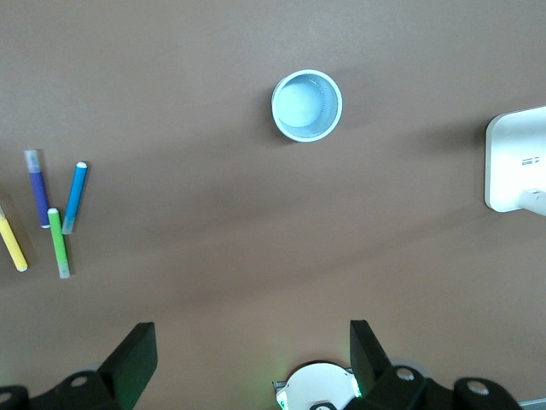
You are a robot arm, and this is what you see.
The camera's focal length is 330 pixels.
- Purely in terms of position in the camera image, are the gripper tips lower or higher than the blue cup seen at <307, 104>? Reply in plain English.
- The gripper tips are lower in the camera image.
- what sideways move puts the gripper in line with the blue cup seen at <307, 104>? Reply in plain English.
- Looks like 0.065 meters right.
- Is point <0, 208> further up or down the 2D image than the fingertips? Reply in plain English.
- Point <0, 208> is further up in the 2D image.
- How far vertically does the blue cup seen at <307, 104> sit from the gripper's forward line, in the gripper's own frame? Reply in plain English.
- Move 0.176 meters up.
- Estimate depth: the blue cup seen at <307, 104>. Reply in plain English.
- I'd say 0.511 meters.
